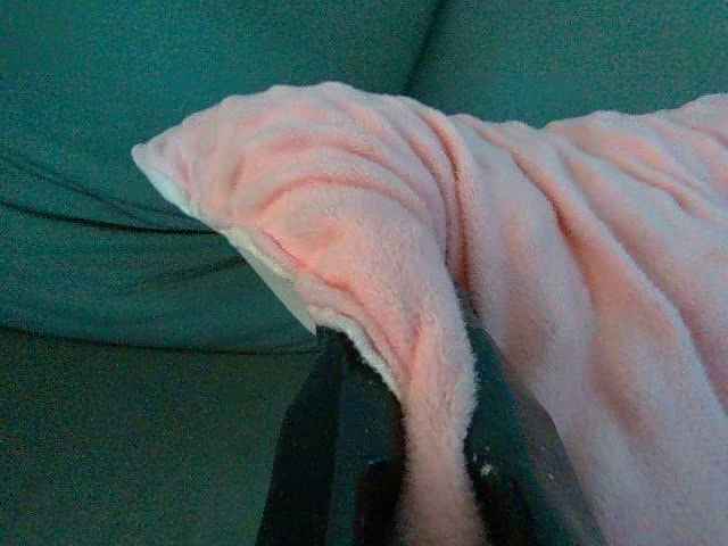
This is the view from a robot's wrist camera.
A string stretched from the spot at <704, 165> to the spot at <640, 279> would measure 7.1 centimetres.
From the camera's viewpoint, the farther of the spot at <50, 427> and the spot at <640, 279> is the spot at <50, 427>.
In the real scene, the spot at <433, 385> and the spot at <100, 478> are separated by 46.5 centimetres, point to point.
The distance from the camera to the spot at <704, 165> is 14.4 centimetres.
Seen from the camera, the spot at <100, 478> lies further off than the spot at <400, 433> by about 35.4 centimetres.
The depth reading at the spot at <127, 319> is 51.1 centimetres.
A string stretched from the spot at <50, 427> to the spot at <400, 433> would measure 49.3 centimetres.
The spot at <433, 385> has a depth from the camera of 6.2 centimetres.
